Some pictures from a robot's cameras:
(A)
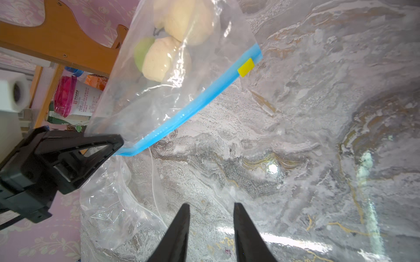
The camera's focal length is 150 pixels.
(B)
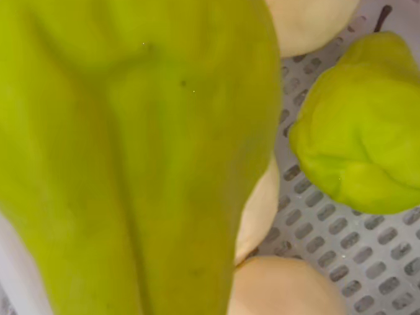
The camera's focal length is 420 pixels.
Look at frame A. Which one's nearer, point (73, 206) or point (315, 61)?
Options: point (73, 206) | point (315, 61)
point (315, 61)

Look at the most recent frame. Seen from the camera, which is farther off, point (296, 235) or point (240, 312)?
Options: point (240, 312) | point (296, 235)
point (296, 235)

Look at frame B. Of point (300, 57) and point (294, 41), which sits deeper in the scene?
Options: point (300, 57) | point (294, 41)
point (300, 57)

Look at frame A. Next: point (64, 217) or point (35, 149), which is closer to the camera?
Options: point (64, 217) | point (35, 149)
point (35, 149)

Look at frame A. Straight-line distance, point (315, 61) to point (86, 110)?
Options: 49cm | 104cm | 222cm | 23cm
49cm

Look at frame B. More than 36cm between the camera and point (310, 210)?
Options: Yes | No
No

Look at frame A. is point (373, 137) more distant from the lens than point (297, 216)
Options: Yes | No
No

